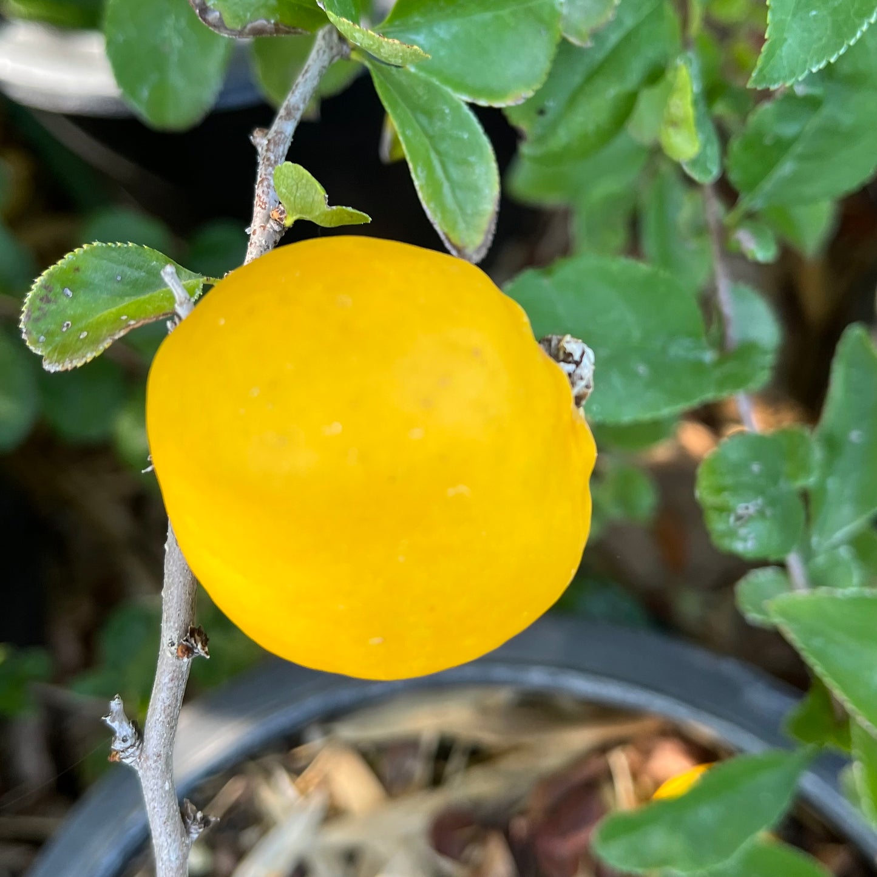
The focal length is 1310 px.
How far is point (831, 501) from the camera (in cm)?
20.1
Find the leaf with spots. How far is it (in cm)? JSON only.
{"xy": [96, 300], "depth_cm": 13.8}
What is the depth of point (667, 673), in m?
0.239
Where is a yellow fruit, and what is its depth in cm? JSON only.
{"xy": [371, 458], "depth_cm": 11.4}
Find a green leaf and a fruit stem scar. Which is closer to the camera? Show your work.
Green leaf: at (635, 337), depth ≈ 19.1 cm
Fruit stem scar: at (573, 363), depth ≈ 13.9 cm
Comparison: 13.9 < 19.1
Closer: fruit stem scar
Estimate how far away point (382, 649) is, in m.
0.121
